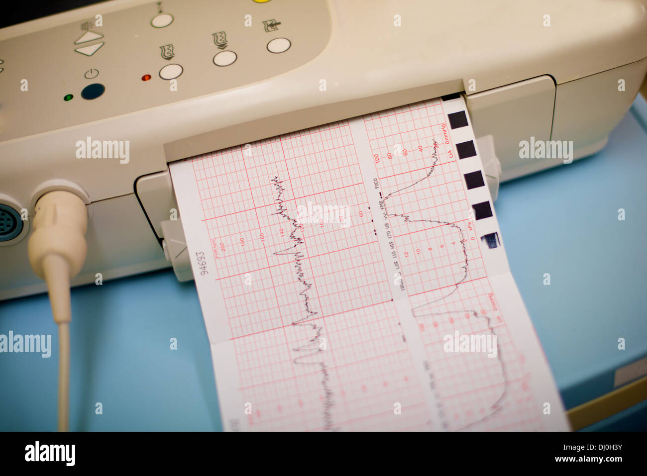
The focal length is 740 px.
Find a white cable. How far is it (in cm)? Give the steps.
Pixel: (58, 270)
Endpoints: (58, 191), (64, 429)
Size in pixels = sqrt((64 - 58)^2 + (429 - 191)^2) = 238 px
Physical size ≈ 11.1 cm
Depth = focal length * physical size / size in pixels = 740 * 11.1 / 238 = 34.5 cm
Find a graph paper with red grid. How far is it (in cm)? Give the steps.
Pixel: (361, 280)
Endpoints: (180, 161), (565, 426)
Size in pixels = sqrt((565 - 180)^2 + (426 - 161)^2) = 467 px
Physical size ≈ 22.9 cm
Depth = focal length * physical size / size in pixels = 740 * 22.9 / 467 = 36.3 cm
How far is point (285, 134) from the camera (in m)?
0.373
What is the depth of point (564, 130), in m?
0.398
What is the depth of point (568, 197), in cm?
40.6
